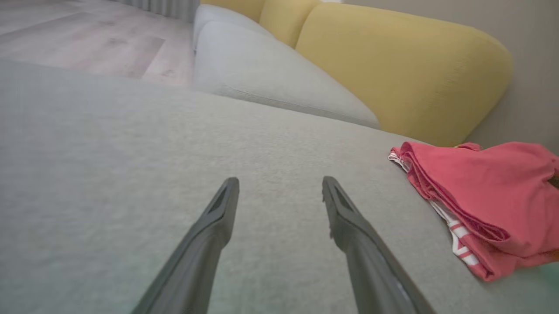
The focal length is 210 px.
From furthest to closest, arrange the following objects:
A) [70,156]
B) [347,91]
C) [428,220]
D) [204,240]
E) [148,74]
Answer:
[148,74]
[347,91]
[428,220]
[70,156]
[204,240]

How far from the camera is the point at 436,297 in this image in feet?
0.485

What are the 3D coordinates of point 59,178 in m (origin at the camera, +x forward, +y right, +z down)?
(0.122, -0.132, 0.007)

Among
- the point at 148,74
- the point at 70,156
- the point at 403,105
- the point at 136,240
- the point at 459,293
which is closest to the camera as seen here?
the point at 136,240

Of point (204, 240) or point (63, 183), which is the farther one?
point (63, 183)

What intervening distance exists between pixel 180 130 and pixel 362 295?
19.3cm

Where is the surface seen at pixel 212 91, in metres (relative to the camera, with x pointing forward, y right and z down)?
(0.509, -0.161, -0.179)

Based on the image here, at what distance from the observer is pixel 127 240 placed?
109mm

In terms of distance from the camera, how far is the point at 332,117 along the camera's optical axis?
602mm

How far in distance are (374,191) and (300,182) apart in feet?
0.280

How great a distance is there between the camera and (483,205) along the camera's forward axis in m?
0.214

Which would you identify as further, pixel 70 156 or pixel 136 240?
pixel 70 156

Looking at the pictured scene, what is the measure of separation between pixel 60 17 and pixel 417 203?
8.122 ft

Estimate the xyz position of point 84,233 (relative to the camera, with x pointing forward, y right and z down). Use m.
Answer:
(0.104, -0.099, 0.034)

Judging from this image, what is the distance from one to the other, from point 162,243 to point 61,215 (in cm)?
5.4

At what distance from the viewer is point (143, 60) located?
129.8 centimetres

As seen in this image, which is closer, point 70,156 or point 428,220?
point 70,156

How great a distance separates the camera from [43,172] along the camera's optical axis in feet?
0.396

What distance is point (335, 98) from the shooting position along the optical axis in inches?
24.63

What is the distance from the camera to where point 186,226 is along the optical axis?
126 mm

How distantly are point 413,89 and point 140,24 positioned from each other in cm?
249.1

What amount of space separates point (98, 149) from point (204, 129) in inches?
3.43

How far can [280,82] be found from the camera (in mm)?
562
